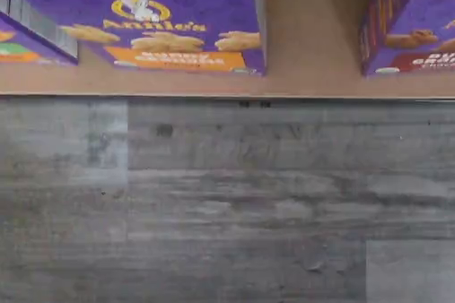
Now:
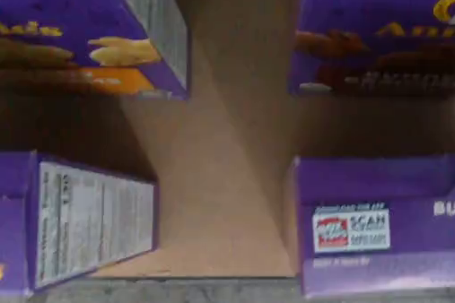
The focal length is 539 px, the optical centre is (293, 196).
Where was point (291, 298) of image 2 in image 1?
[359, 134]
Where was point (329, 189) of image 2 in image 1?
out of view
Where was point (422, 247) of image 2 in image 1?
out of view
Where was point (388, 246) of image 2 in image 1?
out of view
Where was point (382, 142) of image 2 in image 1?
out of view
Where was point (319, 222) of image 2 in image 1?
out of view
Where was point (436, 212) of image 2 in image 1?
out of view
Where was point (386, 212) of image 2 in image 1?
out of view
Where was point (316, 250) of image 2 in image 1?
out of view
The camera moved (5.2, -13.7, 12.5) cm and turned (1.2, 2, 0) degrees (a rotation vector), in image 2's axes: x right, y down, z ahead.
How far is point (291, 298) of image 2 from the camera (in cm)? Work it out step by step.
Same point in image 1: (359, 134)
Lens distortion: small
Corrected for the turn = (359, 134) rotated by (-1.2, -2, 0) degrees = (340, 146)
Parallax in y = 146 - 298 = -152 px
Pixels from centre = 146 - 196 = -50 px
Depth = (focal length · move down - pixels from centre · move ahead) / parallax = (539 · (-13.7) - (-50) · 12.5) / (-152) = (-7384.3 - (-625)) / (-152) = -6759.3 / (-152) = 44.5 cm
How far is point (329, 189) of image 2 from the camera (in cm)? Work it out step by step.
Same point in image 1: out of view, so can't triangulate
Estimated depth ≈ 17.5 cm
